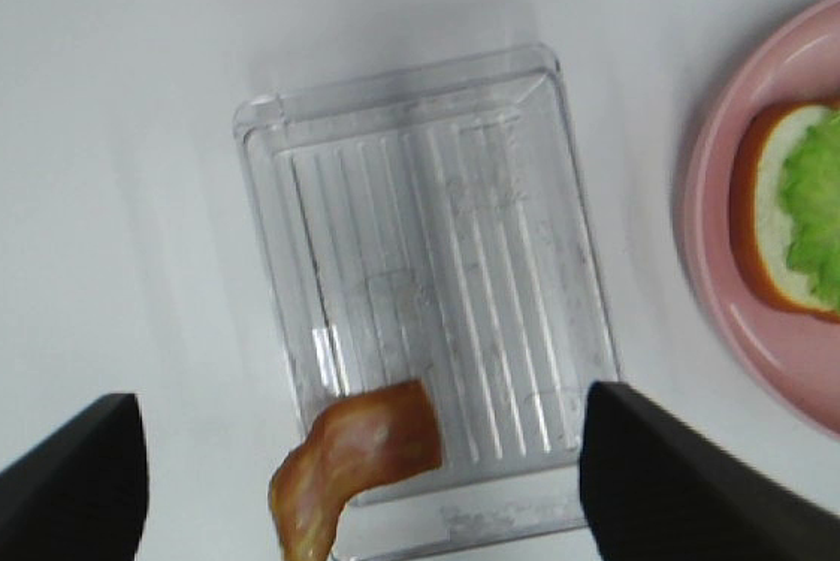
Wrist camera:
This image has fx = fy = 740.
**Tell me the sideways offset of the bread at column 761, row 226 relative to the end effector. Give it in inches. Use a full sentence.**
Relative to the jaws, the side-to-side position of the bread at column 761, row 226 is 6.9 inches right.

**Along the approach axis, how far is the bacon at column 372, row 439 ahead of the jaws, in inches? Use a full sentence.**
Counting only the direction the gripper points, the bacon at column 372, row 439 is ahead of the jaw tips by 7.2 inches.

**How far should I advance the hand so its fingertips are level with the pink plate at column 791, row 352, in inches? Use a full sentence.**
Ignoring sideways offset, the pink plate at column 791, row 352 is ahead of the fingertips along the gripper's axis by 7.7 inches.

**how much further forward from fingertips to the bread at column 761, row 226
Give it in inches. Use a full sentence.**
Along the gripper's pointing direction, the bread at column 761, row 226 lies ahead of the fingertips by 7.8 inches.

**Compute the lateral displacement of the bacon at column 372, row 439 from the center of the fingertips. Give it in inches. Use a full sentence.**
Centering the tool tip on the bacon at column 372, row 439 calls for a sideways translation of 0.4 inches right.

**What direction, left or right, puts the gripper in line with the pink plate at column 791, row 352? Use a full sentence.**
In this image, the pink plate at column 791, row 352 sits on the gripper's right.

